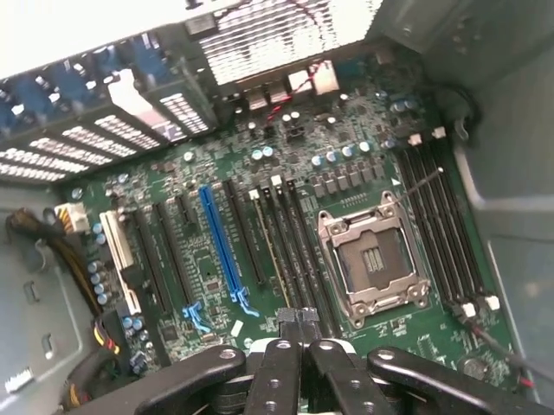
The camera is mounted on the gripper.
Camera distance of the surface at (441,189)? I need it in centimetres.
28.7 centimeters
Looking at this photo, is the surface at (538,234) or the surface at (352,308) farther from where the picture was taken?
the surface at (352,308)
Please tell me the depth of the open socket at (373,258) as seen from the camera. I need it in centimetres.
28.6 centimeters
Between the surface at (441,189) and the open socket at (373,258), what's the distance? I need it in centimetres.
8.2 centimeters
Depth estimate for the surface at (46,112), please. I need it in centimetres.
17.6 centimeters
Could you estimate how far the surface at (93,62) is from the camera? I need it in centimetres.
17.2 centimeters
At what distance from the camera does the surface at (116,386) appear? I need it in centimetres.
24.8 centimeters
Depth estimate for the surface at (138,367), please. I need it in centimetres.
28.1 centimeters
